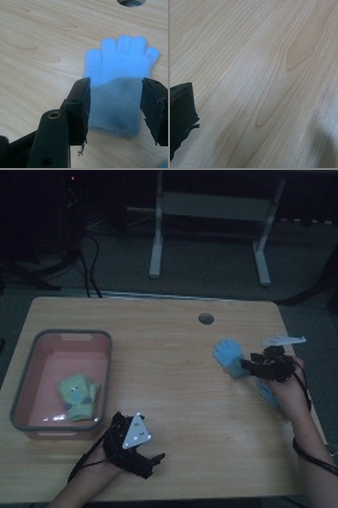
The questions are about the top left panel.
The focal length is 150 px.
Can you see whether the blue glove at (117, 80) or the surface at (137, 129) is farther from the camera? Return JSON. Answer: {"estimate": "blue glove at (117, 80)"}
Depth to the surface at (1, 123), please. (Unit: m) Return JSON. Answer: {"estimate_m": 0.169}
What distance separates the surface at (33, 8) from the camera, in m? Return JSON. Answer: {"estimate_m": 0.275}
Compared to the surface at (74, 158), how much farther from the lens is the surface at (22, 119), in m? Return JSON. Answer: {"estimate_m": 0.029}
